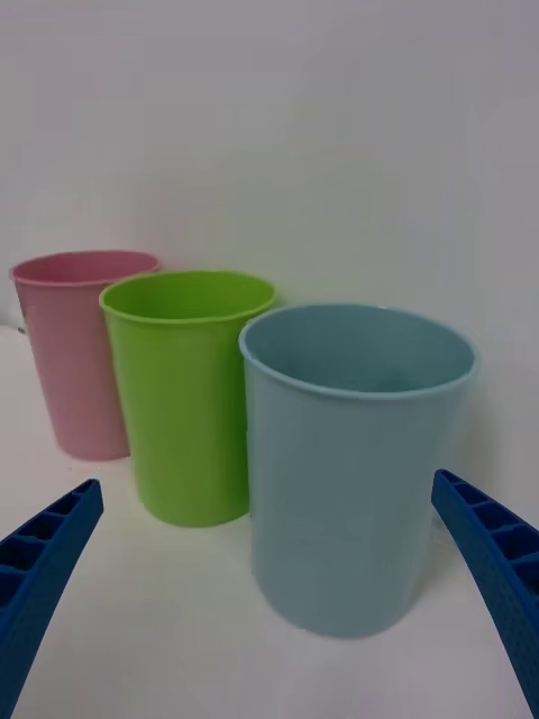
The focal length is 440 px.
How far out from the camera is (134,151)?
531mm

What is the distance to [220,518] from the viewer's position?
1.455ft

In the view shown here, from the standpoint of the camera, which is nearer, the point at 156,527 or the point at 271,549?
the point at 271,549

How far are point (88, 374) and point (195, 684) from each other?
1.012 feet

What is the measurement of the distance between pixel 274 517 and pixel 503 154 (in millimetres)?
312

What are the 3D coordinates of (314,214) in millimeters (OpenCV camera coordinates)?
(48, -141, 419)

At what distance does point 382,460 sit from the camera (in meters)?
0.264

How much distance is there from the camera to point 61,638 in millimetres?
338

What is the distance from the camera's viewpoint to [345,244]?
16.19 inches

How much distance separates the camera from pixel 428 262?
37.3 cm

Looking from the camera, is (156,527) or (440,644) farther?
(156,527)

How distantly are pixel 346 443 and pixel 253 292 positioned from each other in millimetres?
244

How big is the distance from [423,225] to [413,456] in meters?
0.202

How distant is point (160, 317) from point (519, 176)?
1.158 feet

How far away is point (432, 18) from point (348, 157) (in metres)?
0.109

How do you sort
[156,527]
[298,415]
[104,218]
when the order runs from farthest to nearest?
[104,218] > [156,527] > [298,415]

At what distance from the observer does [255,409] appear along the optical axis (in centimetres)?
30.2

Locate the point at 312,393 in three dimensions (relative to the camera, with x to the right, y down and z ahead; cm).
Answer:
(2.7, 1.7, 25.0)

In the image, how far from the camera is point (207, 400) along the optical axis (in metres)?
0.380

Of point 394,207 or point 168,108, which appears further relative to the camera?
point 168,108

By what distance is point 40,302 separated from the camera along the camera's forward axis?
44.3 cm

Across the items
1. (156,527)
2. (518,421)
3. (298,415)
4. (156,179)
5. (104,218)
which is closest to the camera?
(298,415)

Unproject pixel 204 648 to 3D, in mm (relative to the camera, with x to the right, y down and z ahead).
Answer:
(-46, 218, 333)
